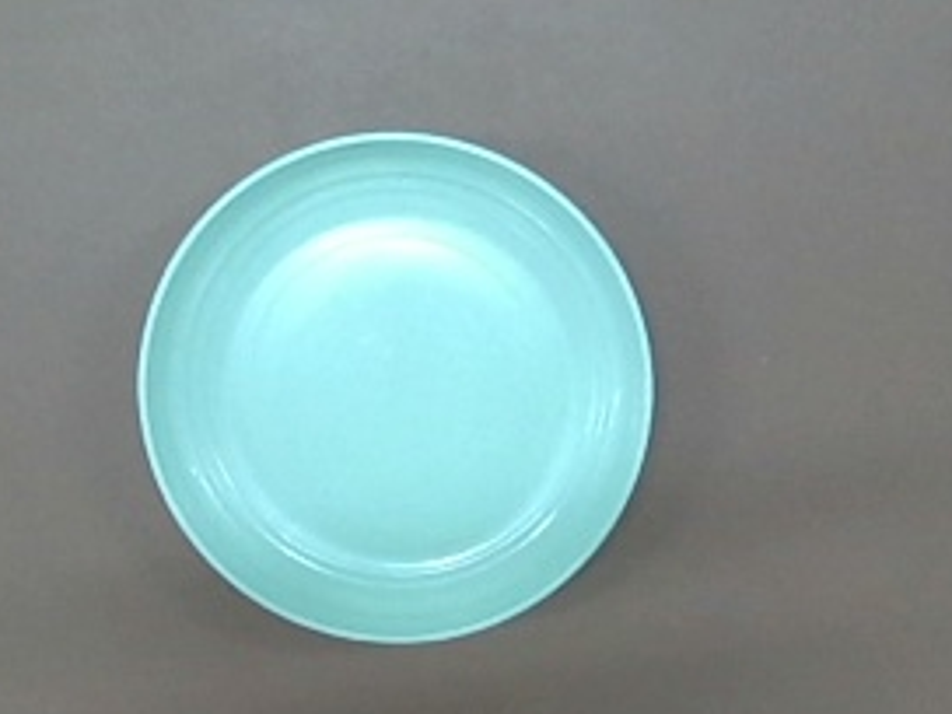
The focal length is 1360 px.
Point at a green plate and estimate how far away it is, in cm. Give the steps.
Location: (393, 358)
Edges: (141, 388), (649, 388)
Size in pixels = 649 − 141 = 508 px
Physical size ≈ 19.5 cm
Depth = focal length × physical size / size in pixels = 1360 × 19.5 / 508 = 52.2 cm
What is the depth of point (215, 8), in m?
0.517
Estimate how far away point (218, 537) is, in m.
0.534
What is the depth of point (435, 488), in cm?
54.8
